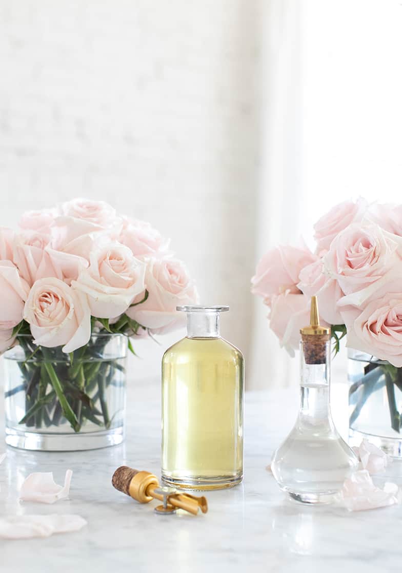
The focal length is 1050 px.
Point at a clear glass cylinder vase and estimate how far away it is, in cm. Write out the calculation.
Location: (66, 395)
Edges: (5, 412), (124, 378)
Span in pixels = sqrt((124 - 5)**2 + (412 - 378)**2) = 124 px
Real span ~ 13.1 cm
Depth = focal length * real span / span in pixels = 1050 * 13.1 / 124 = 110.9 cm
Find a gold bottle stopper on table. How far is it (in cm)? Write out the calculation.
Location: (153, 491)
Edges: (113, 475), (207, 510)
Span in pixels = sqrt((207 - 113)**2 + (510 - 475)**2) = 100 px
Real span ~ 8.7 cm
Depth = focal length * real span / span in pixels = 1050 * 8.7 / 100 = 91.3 cm
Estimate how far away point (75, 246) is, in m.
1.063
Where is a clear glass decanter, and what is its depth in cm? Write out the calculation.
Location: (314, 429)
Edges: (312, 503), (315, 299)
Span in pixels = sqrt((315 - 312)**2 + (503 - 299)**2) = 204 px
Real span ~ 17.6 cm
Depth = focal length * real span / span in pixels = 1050 * 17.6 / 204 = 90.6 cm
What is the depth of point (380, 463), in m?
1.011
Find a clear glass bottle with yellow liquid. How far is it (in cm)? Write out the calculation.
Location: (203, 406)
Edges: (203, 307), (203, 488)
Span in pixels = 488 - 307 = 181 px
Real span ~ 16.4 cm
Depth = focal length * real span / span in pixels = 1050 * 16.4 / 181 = 95.1 cm
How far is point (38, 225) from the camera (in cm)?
111.5
